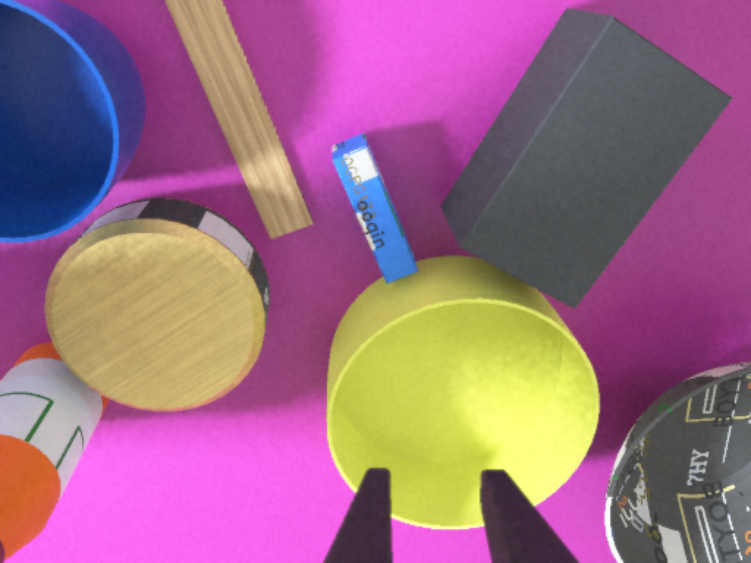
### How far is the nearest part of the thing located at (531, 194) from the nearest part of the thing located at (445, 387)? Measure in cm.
0.8

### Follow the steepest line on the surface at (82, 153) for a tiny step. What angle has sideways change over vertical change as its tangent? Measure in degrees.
90

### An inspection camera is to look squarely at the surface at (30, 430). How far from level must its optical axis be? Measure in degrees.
0

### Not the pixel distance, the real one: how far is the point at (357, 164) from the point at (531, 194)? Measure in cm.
6.6

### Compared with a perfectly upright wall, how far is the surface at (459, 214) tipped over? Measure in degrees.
0

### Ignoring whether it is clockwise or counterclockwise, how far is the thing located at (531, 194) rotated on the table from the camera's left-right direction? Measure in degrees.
60

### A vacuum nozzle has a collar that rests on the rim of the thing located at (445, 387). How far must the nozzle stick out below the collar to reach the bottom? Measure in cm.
4.3

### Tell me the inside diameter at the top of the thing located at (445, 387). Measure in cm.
10.9

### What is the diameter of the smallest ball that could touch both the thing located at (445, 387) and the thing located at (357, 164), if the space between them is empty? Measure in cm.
0.4

